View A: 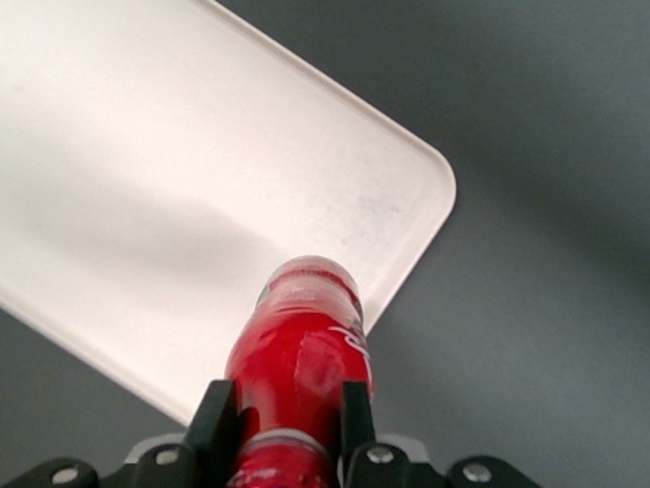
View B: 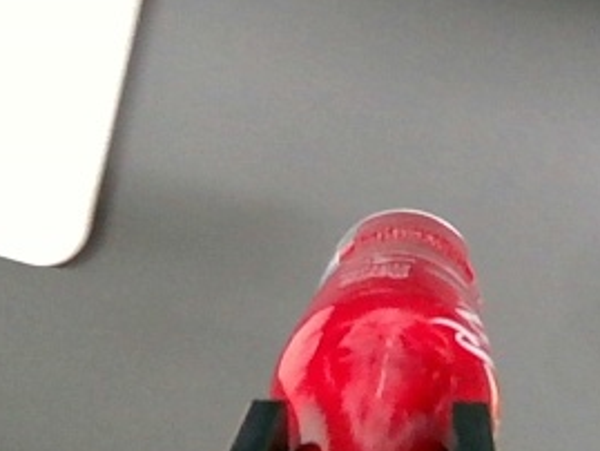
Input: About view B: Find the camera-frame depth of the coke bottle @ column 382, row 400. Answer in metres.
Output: 0.157
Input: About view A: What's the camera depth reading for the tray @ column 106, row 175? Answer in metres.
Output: 0.401
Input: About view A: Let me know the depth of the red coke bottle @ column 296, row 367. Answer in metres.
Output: 0.159
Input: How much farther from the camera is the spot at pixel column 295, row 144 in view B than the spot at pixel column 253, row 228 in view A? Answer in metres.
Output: 0.189
